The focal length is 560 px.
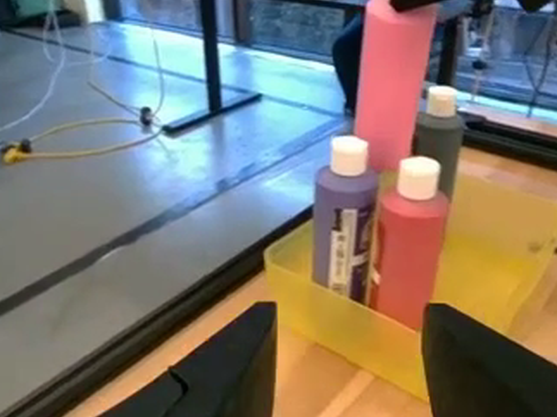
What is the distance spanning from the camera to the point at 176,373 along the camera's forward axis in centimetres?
7.3

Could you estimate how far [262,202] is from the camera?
2386 mm

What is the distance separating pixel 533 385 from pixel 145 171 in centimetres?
264.8

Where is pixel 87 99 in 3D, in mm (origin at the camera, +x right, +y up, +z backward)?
(-1167, 666, -3471)

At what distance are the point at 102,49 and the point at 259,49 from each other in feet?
4.017

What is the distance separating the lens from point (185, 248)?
208.4 centimetres

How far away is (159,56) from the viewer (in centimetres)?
421.6

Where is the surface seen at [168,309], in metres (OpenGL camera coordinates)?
(-0.094, -0.087, -0.478)

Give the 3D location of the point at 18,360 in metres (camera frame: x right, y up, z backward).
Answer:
(-0.740, -0.435, -1.589)

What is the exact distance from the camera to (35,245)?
2.097 meters

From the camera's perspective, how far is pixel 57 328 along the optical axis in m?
1.709

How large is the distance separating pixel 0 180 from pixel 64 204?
0.415m

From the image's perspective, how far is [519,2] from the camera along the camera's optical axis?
295mm

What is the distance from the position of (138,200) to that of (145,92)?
138.7 cm

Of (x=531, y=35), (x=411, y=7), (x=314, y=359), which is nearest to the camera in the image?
(x=411, y=7)

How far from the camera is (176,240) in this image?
2.130 meters

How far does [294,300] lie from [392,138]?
153mm

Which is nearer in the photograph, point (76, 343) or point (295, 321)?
point (295, 321)

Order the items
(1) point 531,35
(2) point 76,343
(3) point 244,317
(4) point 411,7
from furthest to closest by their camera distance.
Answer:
(1) point 531,35, (2) point 76,343, (4) point 411,7, (3) point 244,317

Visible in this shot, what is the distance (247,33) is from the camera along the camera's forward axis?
427.4 cm

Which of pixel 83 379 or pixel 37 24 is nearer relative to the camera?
pixel 83 379

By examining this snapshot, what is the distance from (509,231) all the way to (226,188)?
1.985 metres

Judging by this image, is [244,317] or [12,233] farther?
[12,233]
